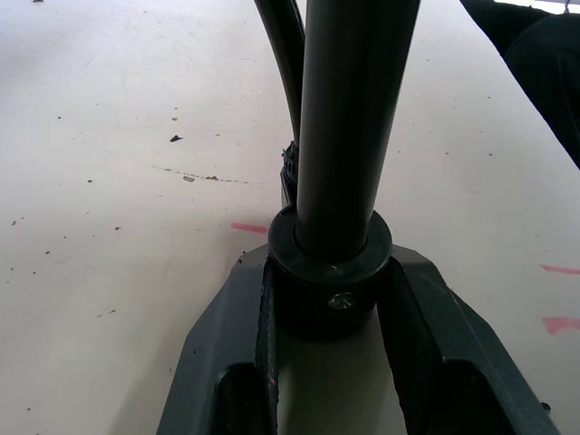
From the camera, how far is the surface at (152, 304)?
97 millimeters

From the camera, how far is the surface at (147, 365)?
86 millimeters

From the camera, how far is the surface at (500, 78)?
202 millimeters

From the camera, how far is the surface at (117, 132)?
147 millimeters

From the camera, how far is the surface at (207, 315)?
66 millimeters

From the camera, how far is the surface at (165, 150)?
141 millimeters

